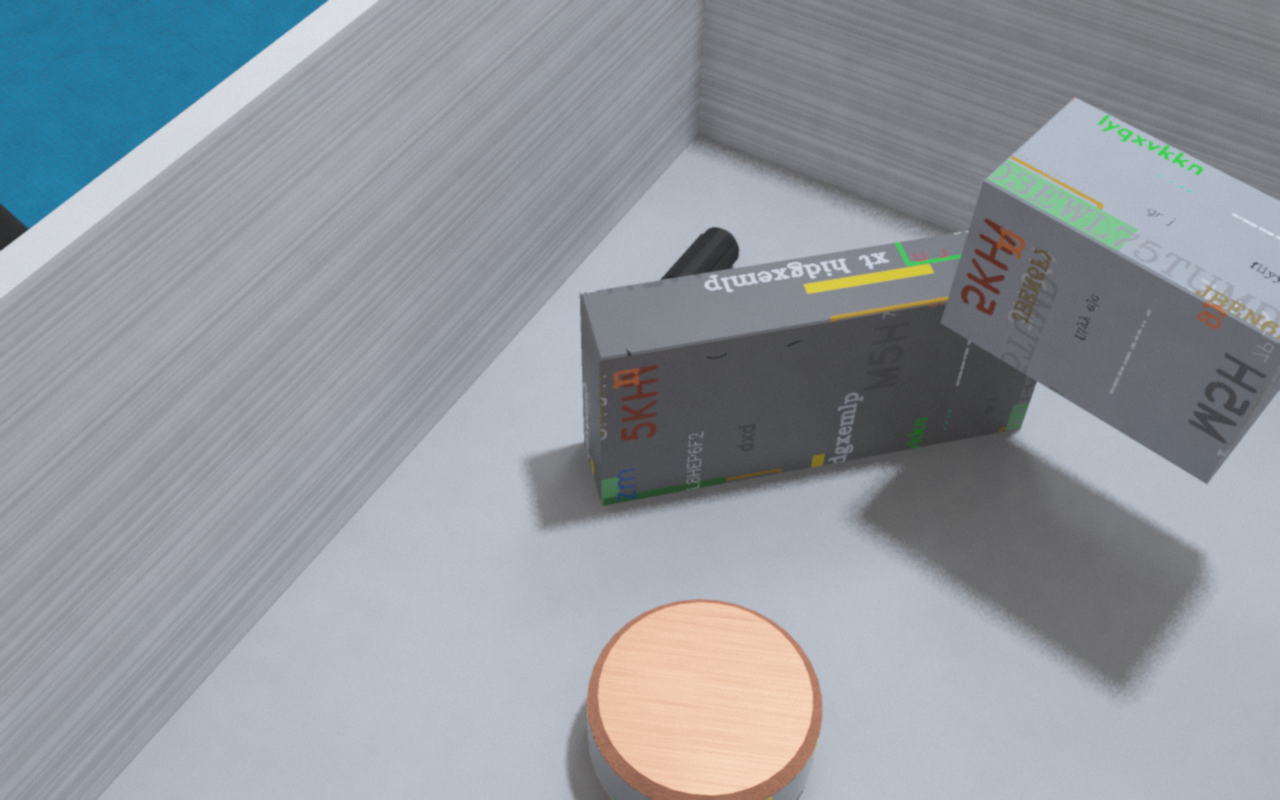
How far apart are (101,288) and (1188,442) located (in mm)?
361

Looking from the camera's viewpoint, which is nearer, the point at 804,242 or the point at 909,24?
the point at 909,24

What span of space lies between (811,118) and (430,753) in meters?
0.373

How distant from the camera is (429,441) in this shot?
0.621 meters

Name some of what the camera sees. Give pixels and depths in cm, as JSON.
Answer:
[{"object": "box", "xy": [783, 369], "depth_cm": 55.8}]

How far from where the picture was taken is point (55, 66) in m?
2.316

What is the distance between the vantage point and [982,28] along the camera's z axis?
62.7cm

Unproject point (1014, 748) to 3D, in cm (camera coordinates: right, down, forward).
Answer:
(14.1, 13.1, 52.8)

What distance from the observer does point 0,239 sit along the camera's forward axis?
1.533 ft

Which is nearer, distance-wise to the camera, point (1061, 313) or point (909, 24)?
point (1061, 313)

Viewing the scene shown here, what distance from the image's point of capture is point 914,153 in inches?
27.32

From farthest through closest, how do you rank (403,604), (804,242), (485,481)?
1. (804,242)
2. (485,481)
3. (403,604)

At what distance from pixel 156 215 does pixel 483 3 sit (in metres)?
0.166

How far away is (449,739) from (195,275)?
201 mm

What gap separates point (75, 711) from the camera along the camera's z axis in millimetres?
477

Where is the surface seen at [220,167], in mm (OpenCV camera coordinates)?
(-129, -71, 430)

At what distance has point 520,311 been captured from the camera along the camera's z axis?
65.7cm

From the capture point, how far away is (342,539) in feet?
1.925
